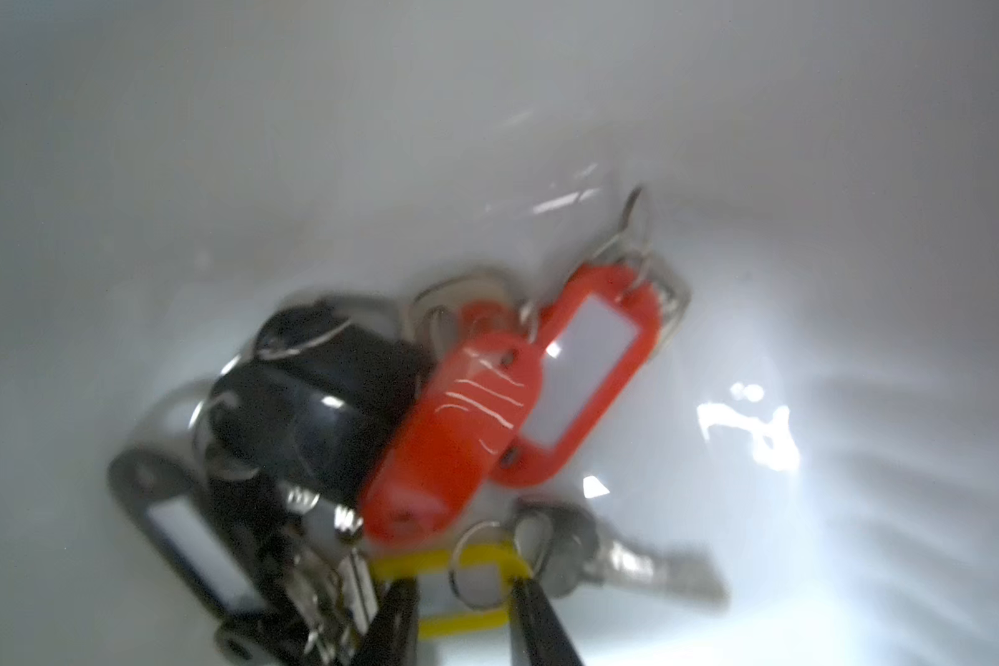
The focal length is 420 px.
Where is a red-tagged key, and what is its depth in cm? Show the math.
Location: (460, 427)
Opposite edges: (386, 545), (518, 335)
Apparent span = √((518 - 386)² + (545 - 335)²) = 248 px
Real span ≈ 4.7 cm
Depth = focal length · real span / apparent span = 420 · 4.7 / 248 = 8.0 cm
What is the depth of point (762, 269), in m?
0.084
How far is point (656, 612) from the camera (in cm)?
10.1
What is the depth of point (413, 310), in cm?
8.9
